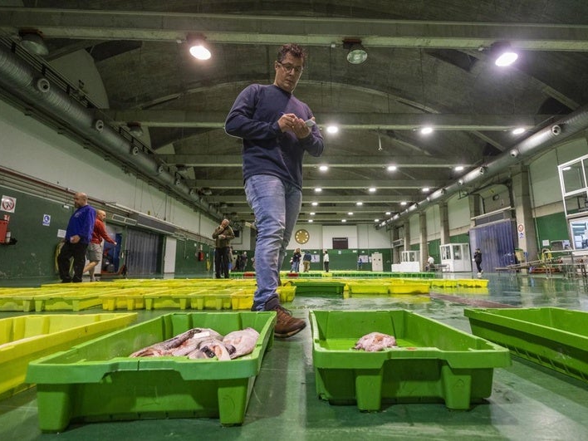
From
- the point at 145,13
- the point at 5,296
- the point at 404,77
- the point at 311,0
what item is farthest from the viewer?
the point at 404,77

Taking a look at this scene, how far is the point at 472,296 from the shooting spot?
3659 mm

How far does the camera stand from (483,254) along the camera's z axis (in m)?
15.6

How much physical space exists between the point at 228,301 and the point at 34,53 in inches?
262

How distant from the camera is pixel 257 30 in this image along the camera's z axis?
5448 millimetres

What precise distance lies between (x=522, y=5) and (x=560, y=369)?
8635 mm

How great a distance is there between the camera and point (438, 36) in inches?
217

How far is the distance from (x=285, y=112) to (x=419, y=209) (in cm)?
1914

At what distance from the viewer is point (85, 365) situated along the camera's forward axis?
0.64 metres

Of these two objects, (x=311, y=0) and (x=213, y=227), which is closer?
(x=311, y=0)

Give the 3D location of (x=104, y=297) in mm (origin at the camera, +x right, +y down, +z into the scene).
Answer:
(-1685, 686, 2559)

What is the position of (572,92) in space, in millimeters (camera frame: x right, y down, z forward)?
(7783, -3573, 7839)

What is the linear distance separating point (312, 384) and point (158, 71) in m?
10.1

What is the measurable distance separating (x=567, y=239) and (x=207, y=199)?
18.0 metres

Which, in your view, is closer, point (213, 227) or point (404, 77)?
point (404, 77)

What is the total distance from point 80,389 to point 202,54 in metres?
6.28

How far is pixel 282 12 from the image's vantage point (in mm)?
7532

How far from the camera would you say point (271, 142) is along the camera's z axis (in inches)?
70.1

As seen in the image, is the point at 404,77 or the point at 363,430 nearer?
the point at 363,430

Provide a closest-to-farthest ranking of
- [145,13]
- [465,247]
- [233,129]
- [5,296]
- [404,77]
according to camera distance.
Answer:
[233,129] < [5,296] < [145,13] < [404,77] < [465,247]

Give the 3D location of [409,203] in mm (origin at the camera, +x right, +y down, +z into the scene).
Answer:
(8294, -1192, 20252)

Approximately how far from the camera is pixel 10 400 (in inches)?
34.5

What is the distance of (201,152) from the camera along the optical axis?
556 inches
